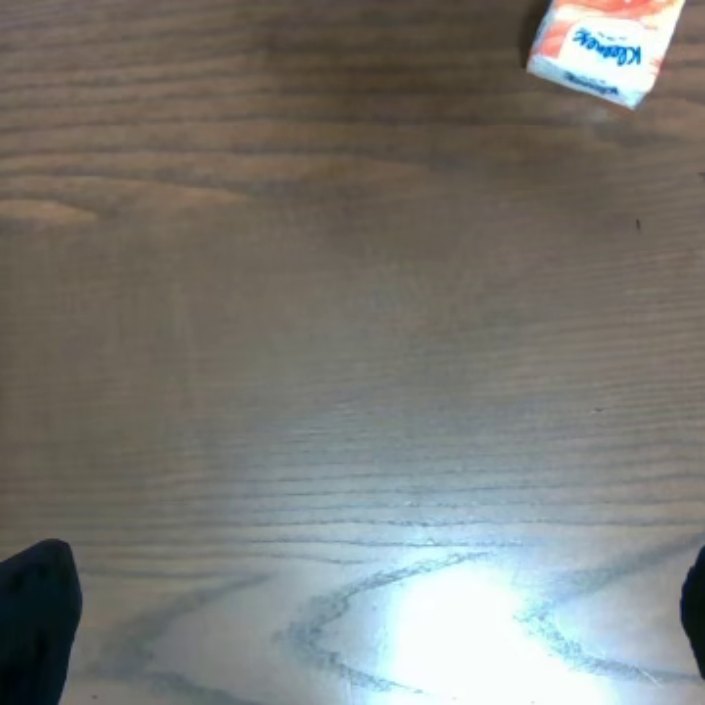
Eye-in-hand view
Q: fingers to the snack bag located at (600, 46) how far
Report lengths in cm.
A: 25 cm
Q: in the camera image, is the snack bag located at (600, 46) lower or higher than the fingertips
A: higher
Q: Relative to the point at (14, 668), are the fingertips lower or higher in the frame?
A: higher
